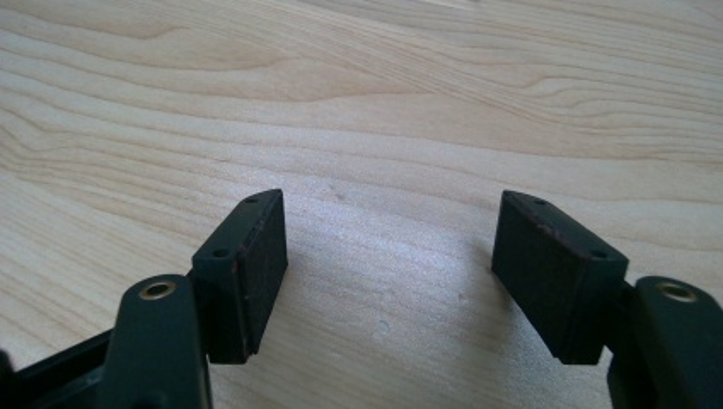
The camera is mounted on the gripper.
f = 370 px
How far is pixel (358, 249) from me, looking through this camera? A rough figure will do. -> Around 4 in.
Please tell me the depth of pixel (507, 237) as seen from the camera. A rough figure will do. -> I'd estimate 3 in.
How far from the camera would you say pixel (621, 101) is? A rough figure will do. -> About 5 in.
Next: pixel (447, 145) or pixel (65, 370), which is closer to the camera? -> Pixel (65, 370), by the look of it.
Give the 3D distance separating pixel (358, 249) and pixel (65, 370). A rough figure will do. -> Estimated: 3 in.
